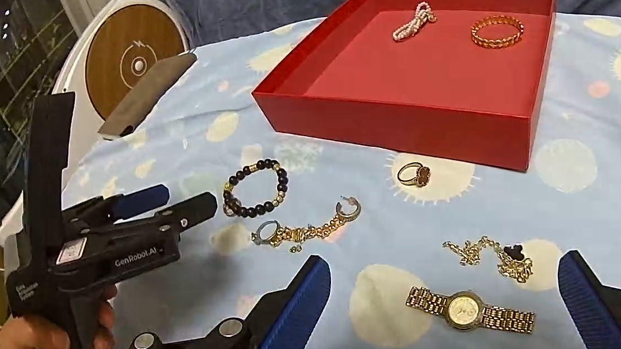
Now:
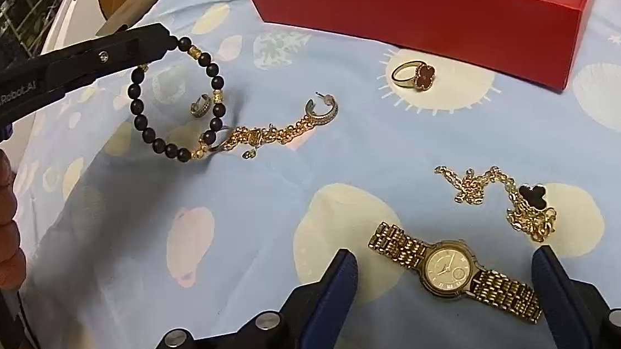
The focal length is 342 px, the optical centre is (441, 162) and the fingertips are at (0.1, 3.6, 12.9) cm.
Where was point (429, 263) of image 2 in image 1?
[450, 309]
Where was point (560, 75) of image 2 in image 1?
[523, 160]
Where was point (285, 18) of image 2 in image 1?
[296, 130]
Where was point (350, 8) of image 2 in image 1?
[352, 124]
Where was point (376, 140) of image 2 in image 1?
[396, 229]
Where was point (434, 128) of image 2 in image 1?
[437, 214]
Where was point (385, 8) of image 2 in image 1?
[384, 125]
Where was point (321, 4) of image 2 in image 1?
[327, 120]
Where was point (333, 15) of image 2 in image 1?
[338, 128]
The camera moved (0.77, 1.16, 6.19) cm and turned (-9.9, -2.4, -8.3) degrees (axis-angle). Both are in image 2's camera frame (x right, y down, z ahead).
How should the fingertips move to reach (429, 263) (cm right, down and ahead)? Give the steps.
Match in image 1: (450, 309)
Lens distortion: too large to triangulate
Depth by eye ≈ 12.4 cm
Right of the camera ≈ -0.5 cm
Down from the camera ≈ 3.8 cm
From the fingertips = (right, down, depth) - fingertips = (-0.5, 3.8, 12.4) - (0.1, 3.6, 12.9) = (-0.6, 0.2, -0.5) cm
Is that point where the fingertips would close? yes
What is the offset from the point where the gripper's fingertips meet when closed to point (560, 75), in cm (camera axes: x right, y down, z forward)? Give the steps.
Match in image 1: (523, 160)
Lens distortion: too large to triangulate
Depth by eye ≈ 15.4 cm
Right of the camera ≈ 5.7 cm
Down from the camera ≈ -4.2 cm
From the fingertips = (right, down, depth) - fingertips = (5.7, -4.2, 15.4) - (0.1, 3.6, 12.9) = (5.6, -7.8, 2.5) cm
Is that point where the fingertips would close? no
